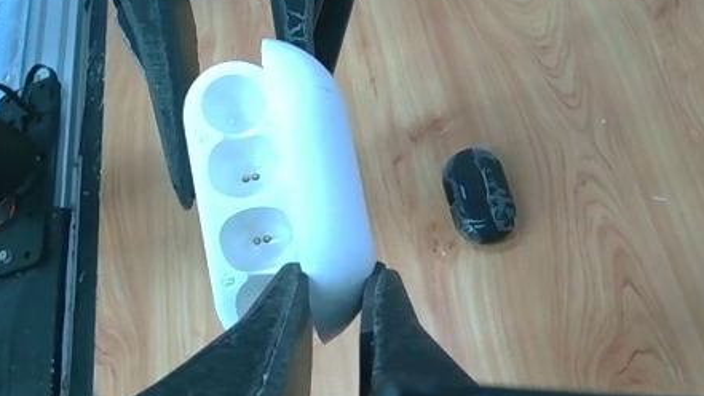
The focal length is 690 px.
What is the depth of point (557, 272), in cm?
41.7
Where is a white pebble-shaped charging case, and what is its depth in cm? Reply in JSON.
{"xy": [281, 206], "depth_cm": 14.9}
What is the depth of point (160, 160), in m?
0.57
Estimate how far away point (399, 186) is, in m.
0.48
